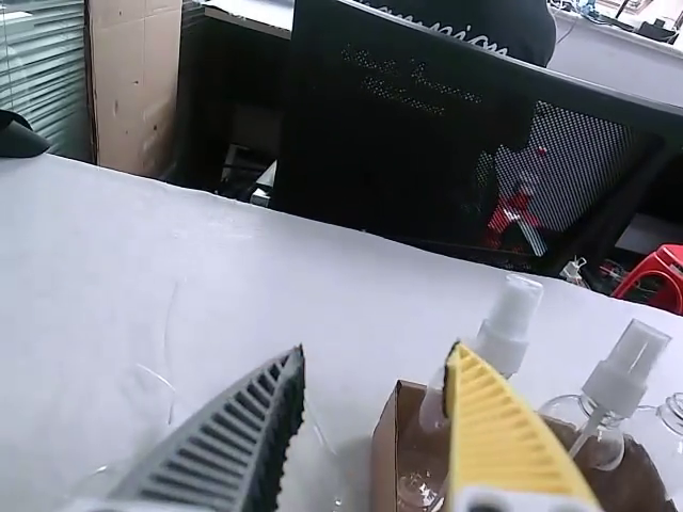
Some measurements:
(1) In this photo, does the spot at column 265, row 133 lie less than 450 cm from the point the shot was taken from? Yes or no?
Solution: Yes
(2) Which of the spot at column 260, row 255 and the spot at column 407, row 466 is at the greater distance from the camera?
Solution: spot at column 260, row 255
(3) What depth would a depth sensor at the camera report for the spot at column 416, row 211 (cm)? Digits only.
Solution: 80.0
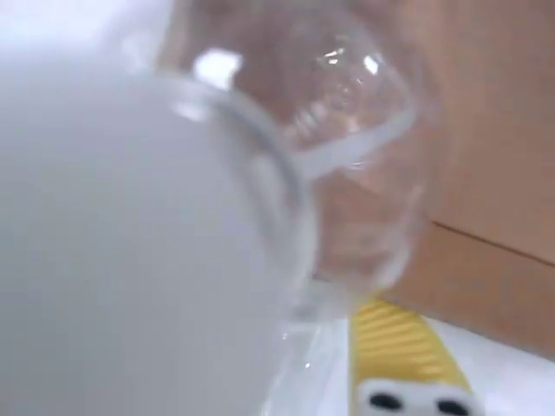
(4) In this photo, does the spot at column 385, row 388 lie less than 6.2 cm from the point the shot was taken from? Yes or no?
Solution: No
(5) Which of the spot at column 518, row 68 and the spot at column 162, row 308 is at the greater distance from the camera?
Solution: spot at column 162, row 308
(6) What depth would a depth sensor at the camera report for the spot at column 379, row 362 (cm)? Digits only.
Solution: 9.4
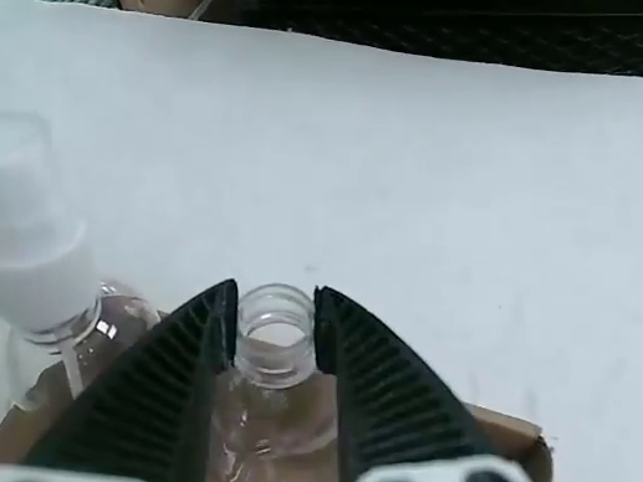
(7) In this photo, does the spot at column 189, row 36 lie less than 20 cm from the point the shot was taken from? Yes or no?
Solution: No
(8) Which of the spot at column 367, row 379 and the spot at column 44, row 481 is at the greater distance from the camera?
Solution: spot at column 367, row 379
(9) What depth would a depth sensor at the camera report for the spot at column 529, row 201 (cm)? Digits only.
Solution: 32.3
